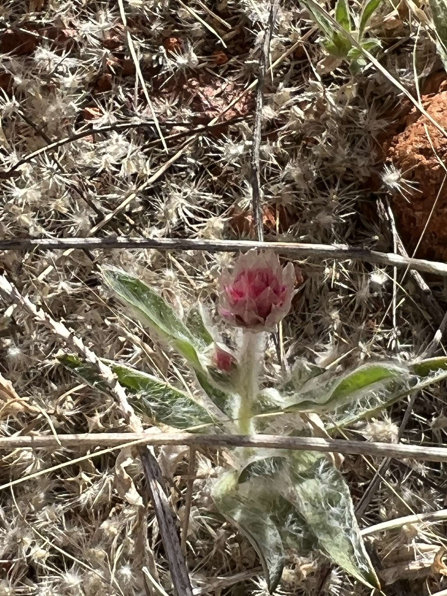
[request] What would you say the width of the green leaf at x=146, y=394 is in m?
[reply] 0.009 meters
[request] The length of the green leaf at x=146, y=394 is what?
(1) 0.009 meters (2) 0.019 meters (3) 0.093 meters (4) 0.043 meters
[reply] (4)
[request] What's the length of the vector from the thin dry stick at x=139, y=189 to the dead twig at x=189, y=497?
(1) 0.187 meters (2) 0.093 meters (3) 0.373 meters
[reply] (2)
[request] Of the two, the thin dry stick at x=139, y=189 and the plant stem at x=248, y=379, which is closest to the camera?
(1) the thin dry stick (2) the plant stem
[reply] (2)
